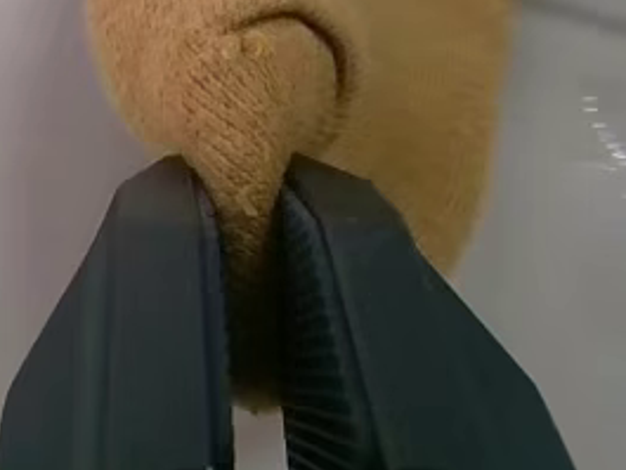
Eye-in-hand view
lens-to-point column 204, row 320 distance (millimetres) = 69
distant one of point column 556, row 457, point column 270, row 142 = point column 270, row 142
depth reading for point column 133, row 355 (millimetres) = 66
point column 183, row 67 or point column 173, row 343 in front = point column 173, row 343
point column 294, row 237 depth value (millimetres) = 82
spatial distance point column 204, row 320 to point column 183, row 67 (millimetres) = 34
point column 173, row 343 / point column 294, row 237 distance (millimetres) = 19
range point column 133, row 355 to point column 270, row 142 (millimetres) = 30
